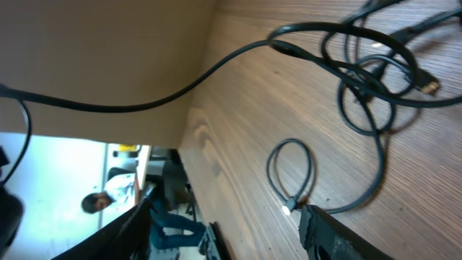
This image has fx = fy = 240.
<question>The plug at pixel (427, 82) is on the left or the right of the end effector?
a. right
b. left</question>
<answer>a</answer>
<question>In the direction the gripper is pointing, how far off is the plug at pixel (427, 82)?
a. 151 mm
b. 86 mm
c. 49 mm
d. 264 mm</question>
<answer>a</answer>
